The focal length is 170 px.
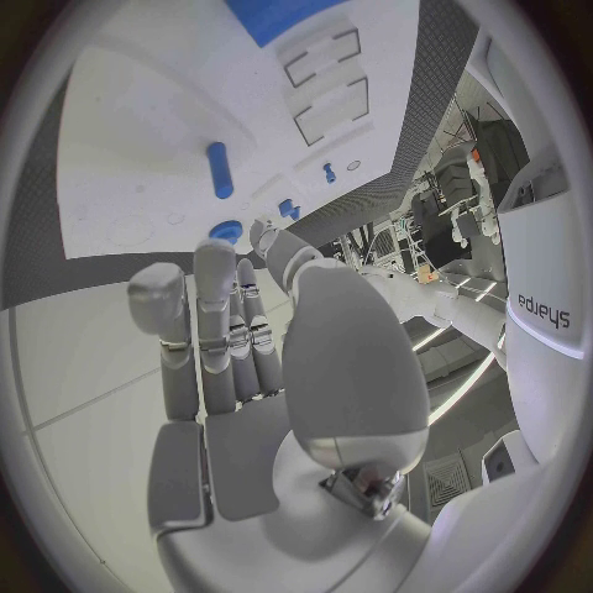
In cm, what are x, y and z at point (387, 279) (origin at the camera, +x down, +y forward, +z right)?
(-3.0, 35.5, 22.9)

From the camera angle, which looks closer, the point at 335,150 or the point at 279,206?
the point at 335,150

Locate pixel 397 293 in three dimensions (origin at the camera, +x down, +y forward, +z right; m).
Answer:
(-0.004, 0.355, 0.257)

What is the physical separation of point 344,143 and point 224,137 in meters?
0.143

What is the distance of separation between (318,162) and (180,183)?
0.550ft

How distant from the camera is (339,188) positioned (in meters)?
0.281

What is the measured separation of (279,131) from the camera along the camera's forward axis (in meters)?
0.132

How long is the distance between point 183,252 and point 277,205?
195 millimetres

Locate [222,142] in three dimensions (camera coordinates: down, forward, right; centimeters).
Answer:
(-10.9, 11.7, -6.0)

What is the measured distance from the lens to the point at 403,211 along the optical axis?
2142mm

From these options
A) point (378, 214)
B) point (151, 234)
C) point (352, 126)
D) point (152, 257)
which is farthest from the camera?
point (378, 214)

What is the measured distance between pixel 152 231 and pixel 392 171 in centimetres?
43.5

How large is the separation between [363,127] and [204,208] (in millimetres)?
219

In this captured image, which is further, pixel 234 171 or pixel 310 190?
pixel 310 190

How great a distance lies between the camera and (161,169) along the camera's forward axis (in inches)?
4.15

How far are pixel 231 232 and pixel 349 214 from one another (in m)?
0.346

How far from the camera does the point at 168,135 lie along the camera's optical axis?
0.273 ft

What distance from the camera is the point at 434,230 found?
6.168ft

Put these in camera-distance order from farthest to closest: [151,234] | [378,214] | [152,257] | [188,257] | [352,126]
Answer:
[378,214] > [188,257] > [152,257] > [151,234] > [352,126]

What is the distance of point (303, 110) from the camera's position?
107 millimetres

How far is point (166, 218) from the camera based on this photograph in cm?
16.8

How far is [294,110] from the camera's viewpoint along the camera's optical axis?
107 mm

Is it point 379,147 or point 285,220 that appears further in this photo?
point 285,220
